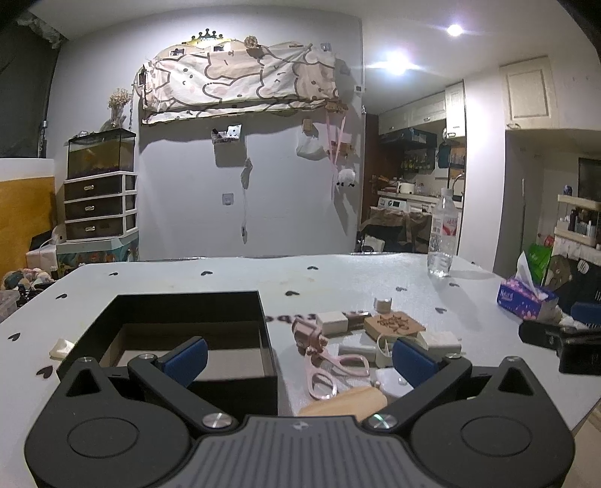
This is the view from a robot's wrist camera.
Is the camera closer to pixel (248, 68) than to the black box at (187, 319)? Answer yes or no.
no
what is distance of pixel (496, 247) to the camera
around 1.602 meters
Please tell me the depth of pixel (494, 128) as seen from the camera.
around 1.435 meters
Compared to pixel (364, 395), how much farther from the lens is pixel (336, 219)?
around 1.178 meters
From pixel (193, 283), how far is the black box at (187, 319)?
around 0.236 meters
